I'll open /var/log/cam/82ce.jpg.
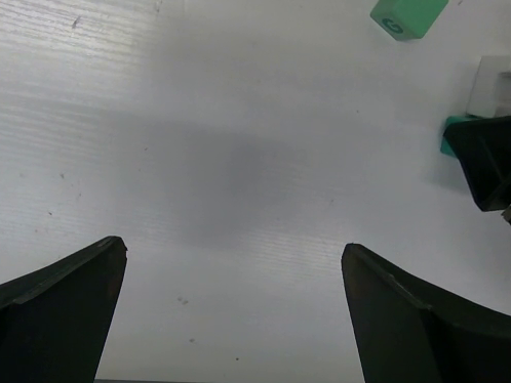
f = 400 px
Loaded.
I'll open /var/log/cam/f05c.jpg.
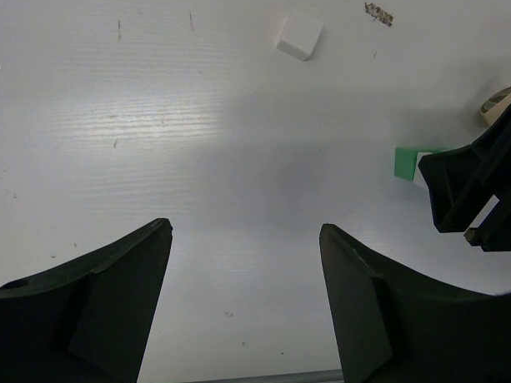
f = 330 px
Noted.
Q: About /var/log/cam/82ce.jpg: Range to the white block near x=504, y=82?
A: 31.9cm
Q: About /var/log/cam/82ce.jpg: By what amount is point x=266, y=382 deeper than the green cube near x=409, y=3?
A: 11.2cm
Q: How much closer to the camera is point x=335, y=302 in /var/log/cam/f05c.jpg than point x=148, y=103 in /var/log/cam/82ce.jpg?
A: 14.8cm
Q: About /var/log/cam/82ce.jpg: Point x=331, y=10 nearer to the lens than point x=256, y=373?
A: yes
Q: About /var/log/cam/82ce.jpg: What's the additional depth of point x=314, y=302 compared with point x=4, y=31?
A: 11.4cm
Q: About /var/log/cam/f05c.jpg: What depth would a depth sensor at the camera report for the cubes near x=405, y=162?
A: 31.9cm
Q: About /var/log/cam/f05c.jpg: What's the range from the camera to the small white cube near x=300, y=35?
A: 27.6cm
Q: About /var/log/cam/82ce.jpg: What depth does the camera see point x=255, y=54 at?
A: 27.2cm
